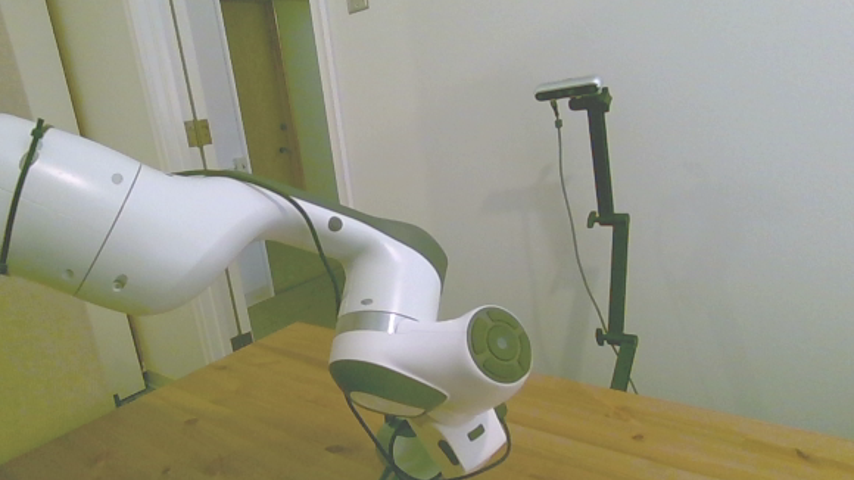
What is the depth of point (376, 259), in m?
0.54
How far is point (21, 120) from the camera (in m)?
0.38
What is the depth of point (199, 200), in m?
0.43
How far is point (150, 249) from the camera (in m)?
0.39
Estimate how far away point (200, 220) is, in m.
0.42
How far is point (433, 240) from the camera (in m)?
0.56
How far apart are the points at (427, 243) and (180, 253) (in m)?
0.24
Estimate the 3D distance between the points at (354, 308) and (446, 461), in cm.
24.4
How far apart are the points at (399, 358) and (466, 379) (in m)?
0.06
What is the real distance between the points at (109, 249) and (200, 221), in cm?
6.5
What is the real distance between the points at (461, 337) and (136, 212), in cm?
27.0
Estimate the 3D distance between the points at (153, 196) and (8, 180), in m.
0.09
